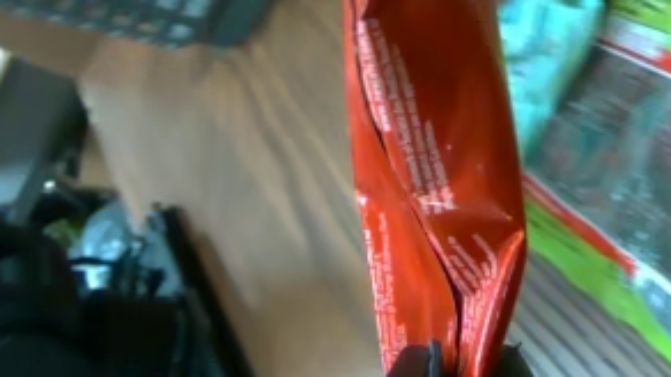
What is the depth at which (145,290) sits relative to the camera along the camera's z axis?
0.620m

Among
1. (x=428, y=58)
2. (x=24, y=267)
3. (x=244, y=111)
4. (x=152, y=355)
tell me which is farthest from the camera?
(x=244, y=111)

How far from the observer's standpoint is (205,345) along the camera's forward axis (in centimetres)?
52.3

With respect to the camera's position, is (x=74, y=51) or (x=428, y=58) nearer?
(x=428, y=58)

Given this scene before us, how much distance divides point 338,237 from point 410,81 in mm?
389

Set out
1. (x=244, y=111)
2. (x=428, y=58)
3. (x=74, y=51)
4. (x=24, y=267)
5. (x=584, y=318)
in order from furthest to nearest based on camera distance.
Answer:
(x=74, y=51), (x=244, y=111), (x=24, y=267), (x=584, y=318), (x=428, y=58)

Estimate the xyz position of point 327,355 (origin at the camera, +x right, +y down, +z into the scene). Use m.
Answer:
(-0.002, 0.096, 0.455)

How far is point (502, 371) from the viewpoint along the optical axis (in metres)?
0.085

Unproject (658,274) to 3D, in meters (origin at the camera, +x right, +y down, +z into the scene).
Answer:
(0.115, 0.031, 0.255)

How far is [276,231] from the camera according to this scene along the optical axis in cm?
53.3

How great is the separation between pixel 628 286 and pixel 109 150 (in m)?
0.679

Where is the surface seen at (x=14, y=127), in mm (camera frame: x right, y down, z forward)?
(-1037, -212, 2654)

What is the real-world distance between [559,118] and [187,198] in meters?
0.411

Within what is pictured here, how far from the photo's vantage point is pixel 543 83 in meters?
0.313

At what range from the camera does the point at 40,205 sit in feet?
9.333

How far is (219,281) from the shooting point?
57.9 centimetres

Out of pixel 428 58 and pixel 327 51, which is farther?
pixel 327 51

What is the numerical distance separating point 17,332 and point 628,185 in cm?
33.6

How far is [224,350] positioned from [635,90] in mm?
338

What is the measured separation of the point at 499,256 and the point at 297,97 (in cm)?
47.4

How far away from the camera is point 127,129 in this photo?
81.7cm

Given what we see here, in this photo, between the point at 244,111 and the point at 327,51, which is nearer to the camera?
the point at 327,51

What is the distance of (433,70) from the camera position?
0.083 metres
